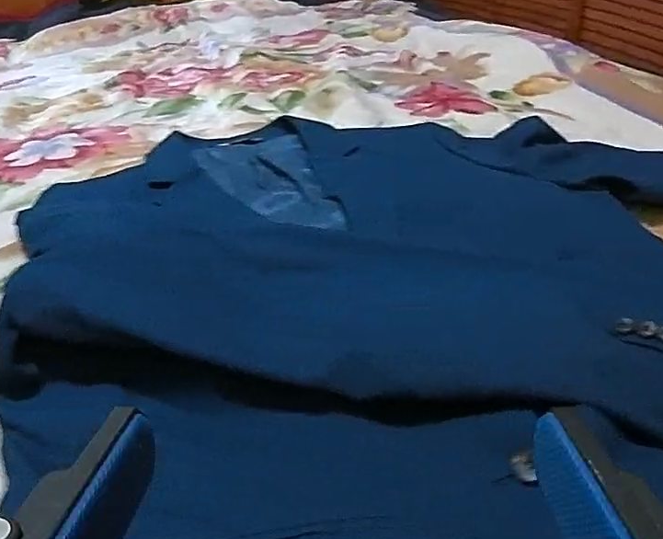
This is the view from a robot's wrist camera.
depth reading for the spot at pixel <360, 164> - 51.0 centimeters
the spot at pixel <475, 277> depth from viewpoint - 34.4 centimeters
the navy suit jacket near <358, 277> depth from viewpoint - 34.0 centimeters
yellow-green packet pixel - Not visible
